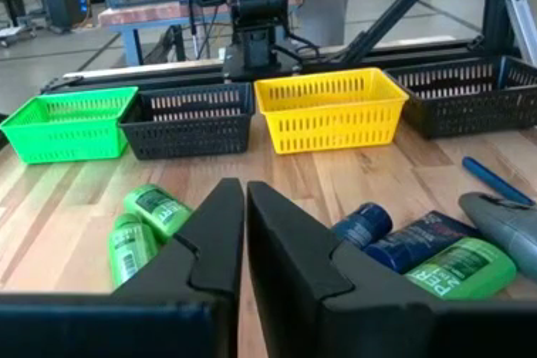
**how about the dark blue shave butter tube near (435, 232), up or down from the gripper axis in the gripper cam?**
down

**How far does the hand have to reach forward to get level with the green bottle near (132, 245) in cm? Digits only.**
21.0

**Say the depth of the dark blue shave butter tube near (435, 232). Give it in cm. Digits only.**
34.5

**Relative to my gripper, is the green bottle near (132, 245) on the left or the right?**
left

